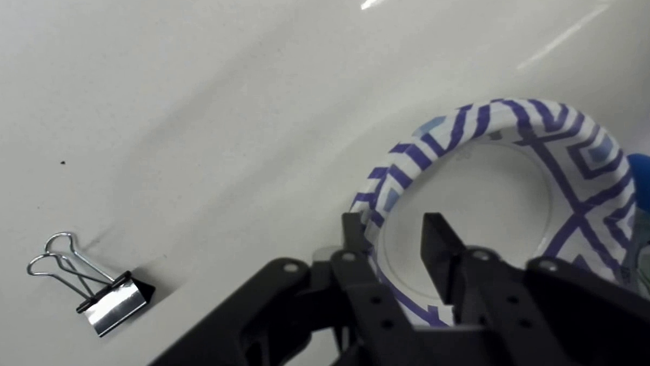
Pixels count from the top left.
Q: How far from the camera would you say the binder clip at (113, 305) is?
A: 20.3 centimeters
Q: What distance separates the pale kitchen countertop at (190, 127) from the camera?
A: 19.0 centimeters
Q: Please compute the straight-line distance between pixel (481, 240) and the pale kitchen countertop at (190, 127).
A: 17.7 centimeters
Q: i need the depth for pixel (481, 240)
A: 23.8 centimeters
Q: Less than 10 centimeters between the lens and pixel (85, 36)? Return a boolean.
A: false
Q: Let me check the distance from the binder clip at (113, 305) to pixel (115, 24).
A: 13.7 centimeters
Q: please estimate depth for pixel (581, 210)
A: 21.9 centimeters
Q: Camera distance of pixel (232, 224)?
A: 21.1 centimeters
